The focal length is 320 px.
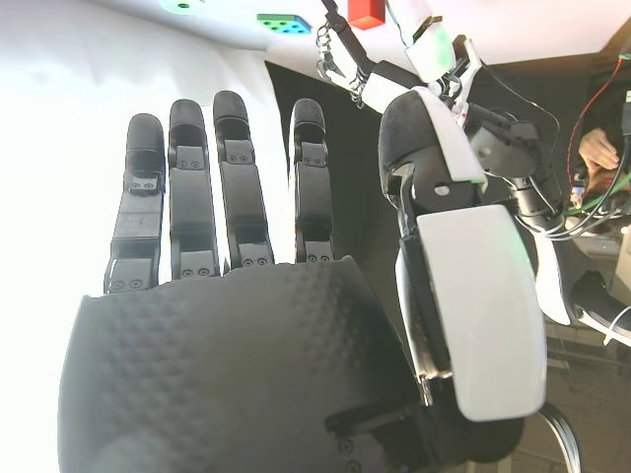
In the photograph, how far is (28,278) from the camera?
348 mm

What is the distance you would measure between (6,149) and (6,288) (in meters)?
0.15

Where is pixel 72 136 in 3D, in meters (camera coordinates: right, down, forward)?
(-0.296, -0.142, 0.364)

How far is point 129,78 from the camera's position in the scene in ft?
1.34

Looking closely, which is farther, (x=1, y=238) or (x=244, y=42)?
(x=244, y=42)

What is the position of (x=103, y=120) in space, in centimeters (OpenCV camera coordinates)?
(-27.1, -16.9, 38.4)

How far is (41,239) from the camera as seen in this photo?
354mm

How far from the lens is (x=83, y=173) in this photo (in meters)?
0.38

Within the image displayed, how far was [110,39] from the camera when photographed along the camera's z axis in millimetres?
402

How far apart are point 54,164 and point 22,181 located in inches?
1.53

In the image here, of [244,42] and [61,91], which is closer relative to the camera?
[61,91]

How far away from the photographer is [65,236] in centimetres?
37.0

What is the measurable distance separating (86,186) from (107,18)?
24.3 centimetres

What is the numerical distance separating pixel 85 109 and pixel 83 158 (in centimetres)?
6.0

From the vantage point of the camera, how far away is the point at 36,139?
341mm

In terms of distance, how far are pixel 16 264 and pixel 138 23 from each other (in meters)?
0.37

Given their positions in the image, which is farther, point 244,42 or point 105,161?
point 244,42

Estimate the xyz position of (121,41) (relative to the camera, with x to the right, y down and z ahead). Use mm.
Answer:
(-268, -292, 411)

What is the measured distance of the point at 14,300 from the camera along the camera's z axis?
34.1 cm

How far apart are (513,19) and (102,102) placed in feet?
2.01

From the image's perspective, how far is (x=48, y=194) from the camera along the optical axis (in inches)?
13.93
